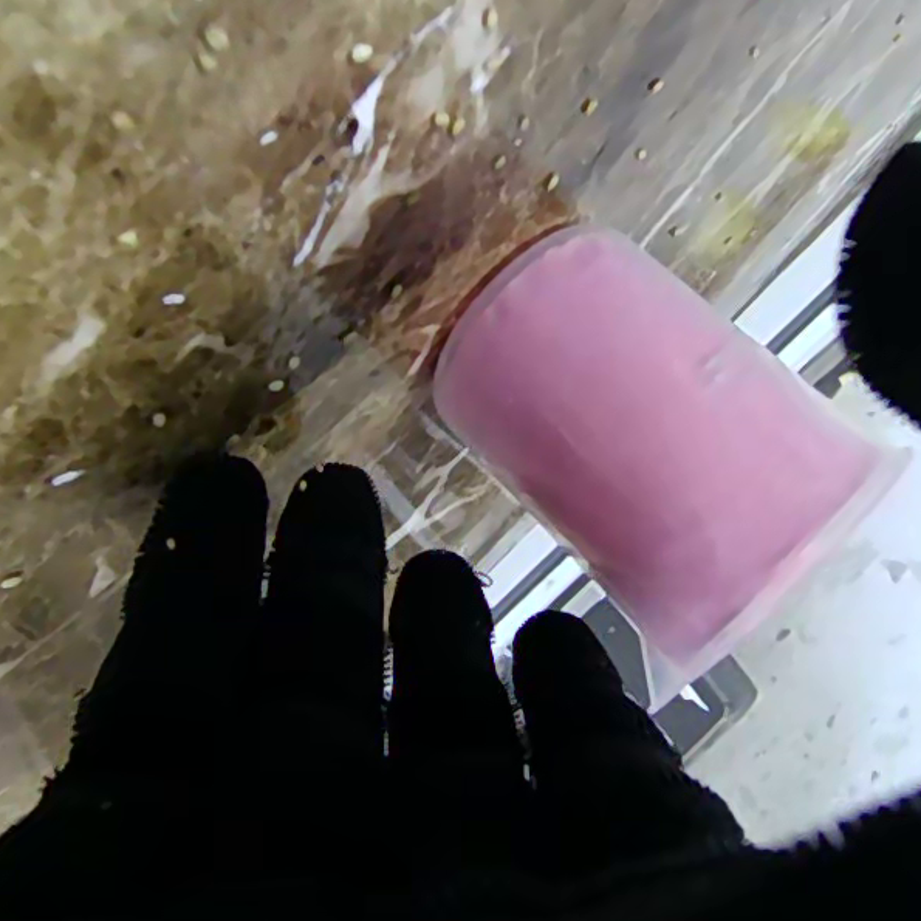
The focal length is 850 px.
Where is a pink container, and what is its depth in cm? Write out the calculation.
Position in the image: (700, 474)
Edge pixels: (486, 284), (784, 590)
Size in the image = √((784 − 486)² + (590 − 284)²) = 427 px
Actual size ≈ 8.0 cm
Depth = focal length × actual size / size in the image = 850 × 8.0 / 427 = 15.9 cm
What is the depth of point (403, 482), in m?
0.23
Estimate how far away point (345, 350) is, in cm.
15.6
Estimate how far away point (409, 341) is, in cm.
17.3
